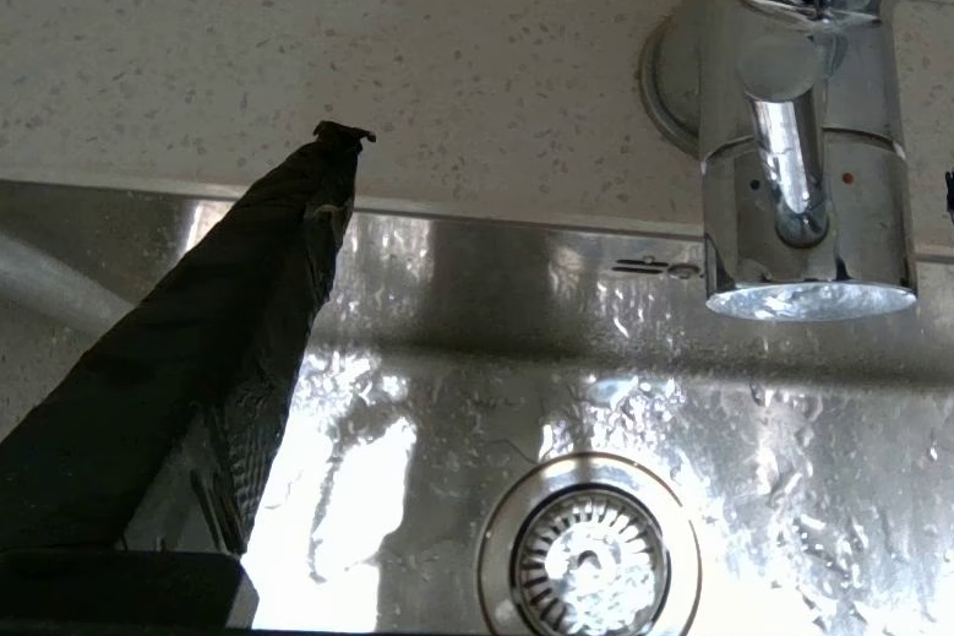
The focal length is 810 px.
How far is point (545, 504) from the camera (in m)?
0.415
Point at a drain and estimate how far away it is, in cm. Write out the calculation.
Location: (587, 574)
Opposite edges: (482, 543), (697, 548)
Apparent span = √((697 - 482)² + (548 - 543)²) = 215 px
Physical span ≈ 11.0 cm
Distance = focal length · physical span / apparent span = 810 · 11.0 / 215 = 41.4 cm
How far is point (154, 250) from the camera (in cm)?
27.7
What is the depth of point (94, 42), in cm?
24.0
